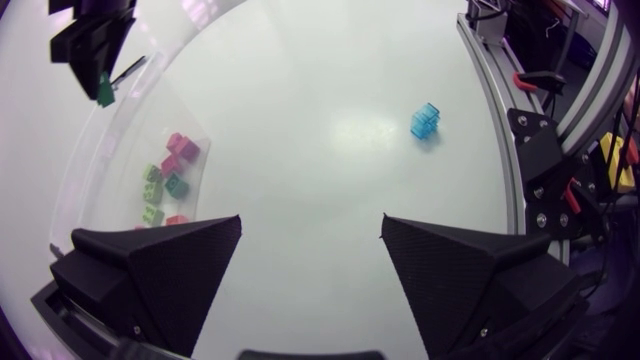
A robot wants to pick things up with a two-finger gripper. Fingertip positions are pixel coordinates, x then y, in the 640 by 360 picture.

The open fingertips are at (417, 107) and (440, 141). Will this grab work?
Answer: Yes

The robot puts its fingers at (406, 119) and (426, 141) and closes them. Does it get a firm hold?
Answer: Yes

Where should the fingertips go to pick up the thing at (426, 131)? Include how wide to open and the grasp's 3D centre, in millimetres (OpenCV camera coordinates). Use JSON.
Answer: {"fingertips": [[410, 108], [440, 143]], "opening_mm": 64, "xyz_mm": [143, -48, 255]}

